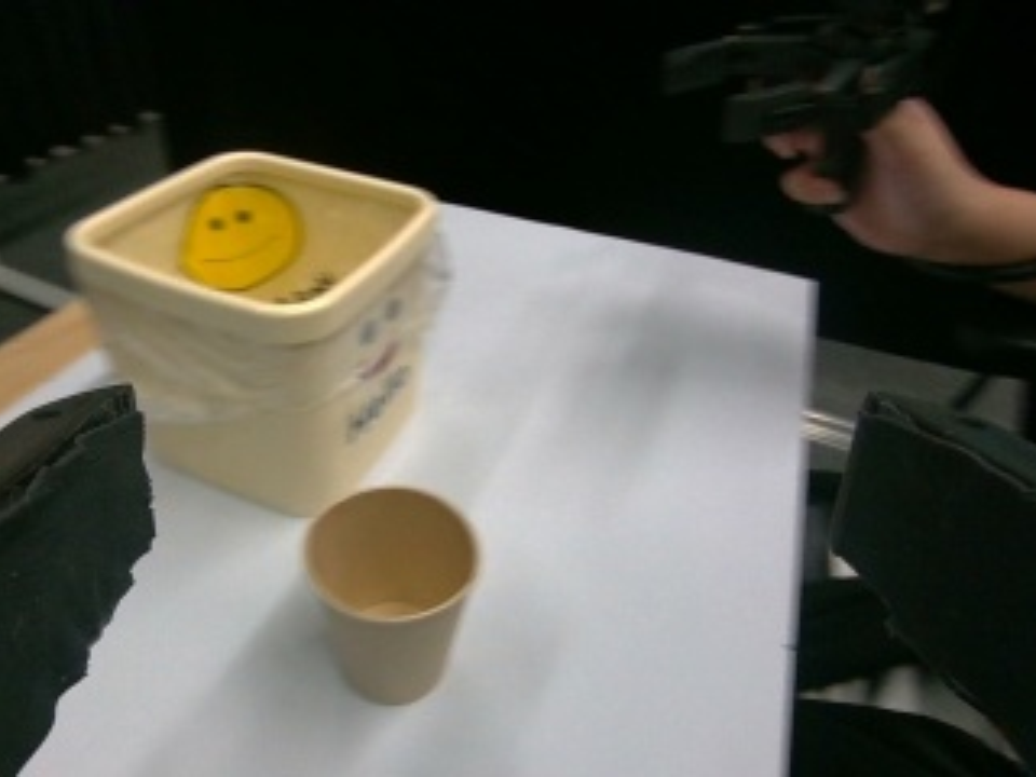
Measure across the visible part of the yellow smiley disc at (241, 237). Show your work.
True size: about 7.8 cm
Opposite edges: (182, 237), (302, 237)
Size in pixels = 302 - 182 = 120 px
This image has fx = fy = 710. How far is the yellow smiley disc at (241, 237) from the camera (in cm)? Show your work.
Depth = focal length * true size / size in pixels = 710 * 7.8 / 120 = 46.1 cm
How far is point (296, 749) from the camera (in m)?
0.310
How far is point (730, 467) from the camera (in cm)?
44.9
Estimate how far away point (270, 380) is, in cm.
34.3
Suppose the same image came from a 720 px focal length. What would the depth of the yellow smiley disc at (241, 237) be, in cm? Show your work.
Depth = focal length * true size / size in pixels = 720 * 7.8 / 120 = 46.8 cm
